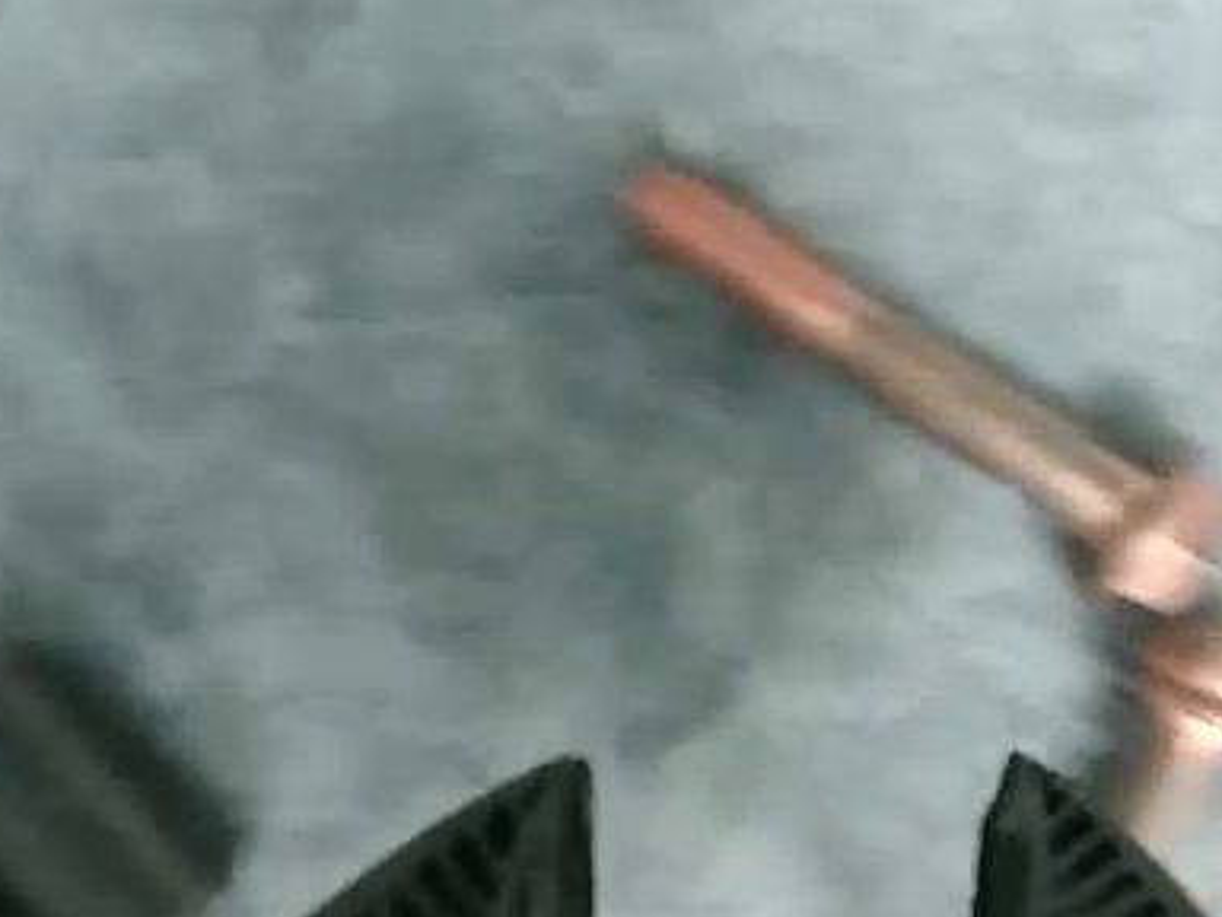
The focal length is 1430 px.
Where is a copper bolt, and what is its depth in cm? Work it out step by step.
Location: (1150, 526)
Edges: (632, 222), (1211, 568)
Size in pixels = √((1211 − 632)² + (568 − 222)²) = 675 px
Actual size ≈ 7.2 cm
Depth = focal length × actual size / size in pixels = 1430 × 7.2 / 675 = 15.3 cm
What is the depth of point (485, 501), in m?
0.157
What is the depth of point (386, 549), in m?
0.156
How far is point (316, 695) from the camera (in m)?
0.155
